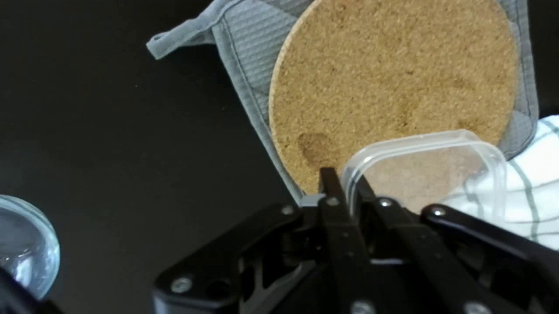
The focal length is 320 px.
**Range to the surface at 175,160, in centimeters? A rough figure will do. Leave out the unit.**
24

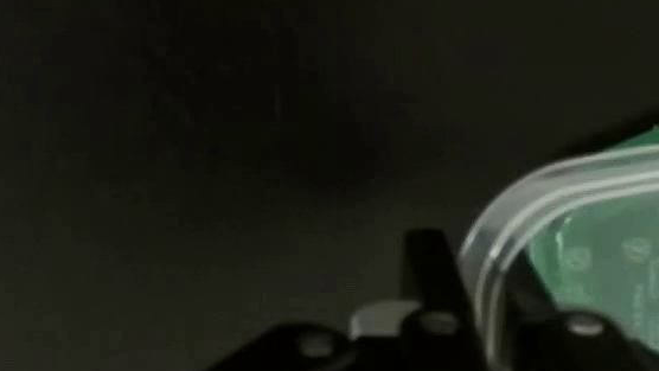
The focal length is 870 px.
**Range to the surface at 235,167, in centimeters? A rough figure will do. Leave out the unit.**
21

